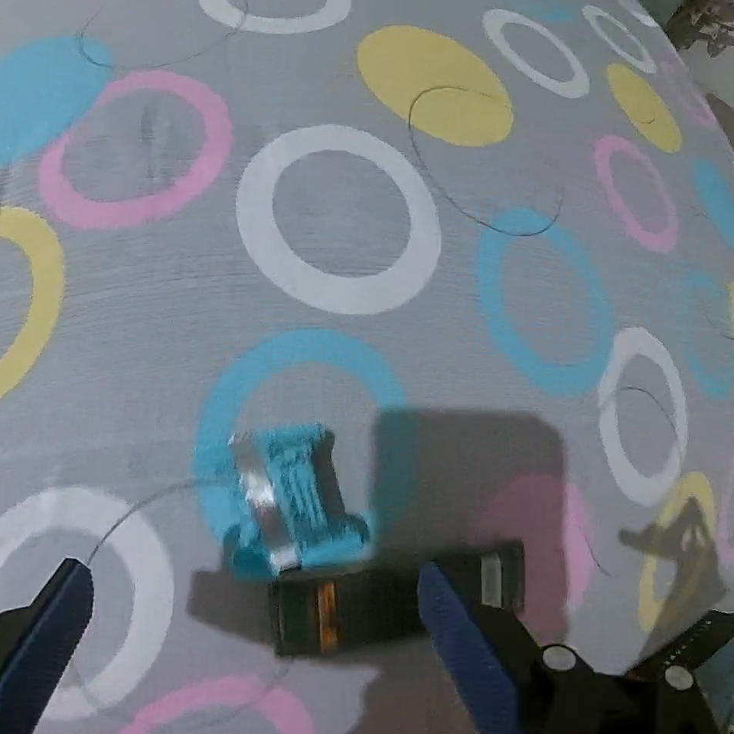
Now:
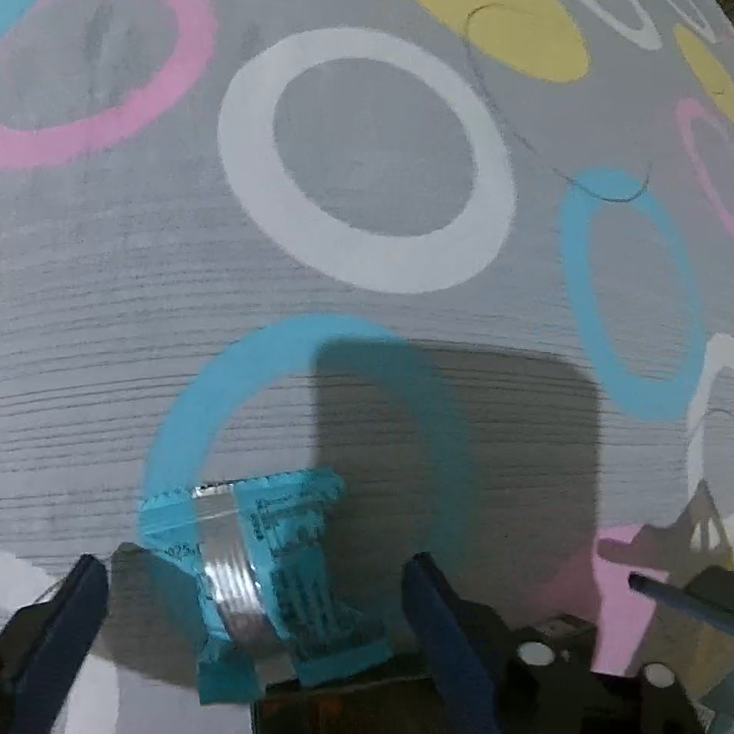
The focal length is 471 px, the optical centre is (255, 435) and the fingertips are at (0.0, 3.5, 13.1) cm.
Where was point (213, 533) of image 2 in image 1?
[243, 463]
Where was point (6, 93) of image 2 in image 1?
[85, 172]
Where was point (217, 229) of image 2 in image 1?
[239, 276]
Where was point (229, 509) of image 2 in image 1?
[253, 449]
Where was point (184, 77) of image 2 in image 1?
[213, 167]
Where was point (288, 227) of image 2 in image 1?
[284, 275]
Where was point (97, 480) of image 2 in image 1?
[164, 436]
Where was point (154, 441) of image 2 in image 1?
[201, 410]
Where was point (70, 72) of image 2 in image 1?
[132, 159]
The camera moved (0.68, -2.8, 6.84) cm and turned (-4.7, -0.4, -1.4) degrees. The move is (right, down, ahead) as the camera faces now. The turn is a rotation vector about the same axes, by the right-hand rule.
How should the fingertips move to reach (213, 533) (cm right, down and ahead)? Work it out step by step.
In image 1: (243, 463)
Lens distortion: small
With the camera's turn undone = (243, 463) rotated by (4.7, 0.4, 1.4) degrees = (246, 424)
Disparity in y = 424 - 533 = -109 px
Pixels from centre = 424 - 435 = -11 px
Depth = (focal length * move down - pixels from centre * move ahead) / disparity = (471 * (-2.8) - (-11) * 6.84) / (-109) = (-1318.8 - (-75.24)) / (-109) = -1243.56 / (-109) = 11.4 cm
Right of the camera = (x - centre x) * depth / focal length = (213 - 255) * 11.4 / 471 = -1.0 cm
Down from the camera = (y - centre y) * depth / focal length = (533 - 435) * 11.4 / 471 = 2.4 cm
From the fingertips = (right, down, depth) - fingertips = (-1.0, 2.4, 11.4) - (0.0, 3.5, 13.1) = (-1.0, -1.1, -1.7) cm
Between the fingers? maybe
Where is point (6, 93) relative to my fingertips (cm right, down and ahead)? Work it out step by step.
In image 1: (85, 172)
Lens distortion: too large to triangulate
Depth by eye: about 11.3 cm
Right of the camera: about -8.6 cm
Down from the camera: about -11.8 cm
From the fingertips = (right, down, depth) - fingertips = (-8.6, -11.8, 11.3) - (0.0, 3.5, 13.1) = (-8.6, -15.3, -1.8) cm
Between the fingers? no
